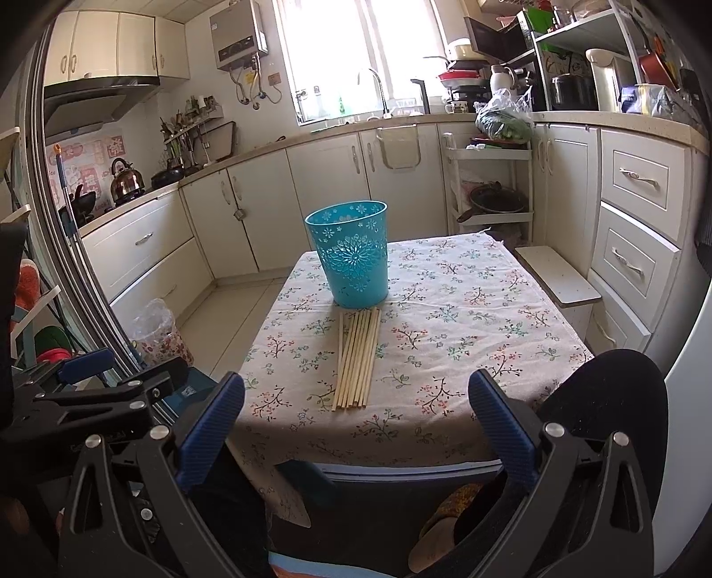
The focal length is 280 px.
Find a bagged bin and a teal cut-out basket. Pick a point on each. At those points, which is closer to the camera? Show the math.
Bagged bin: at (154, 332), depth ≈ 90.5 cm
Teal cut-out basket: at (347, 233), depth ≈ 40.5 cm
Comparison: 40.5 < 90.5
Closer: teal cut-out basket
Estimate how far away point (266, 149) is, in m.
1.230
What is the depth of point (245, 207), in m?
1.424
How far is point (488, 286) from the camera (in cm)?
45.8
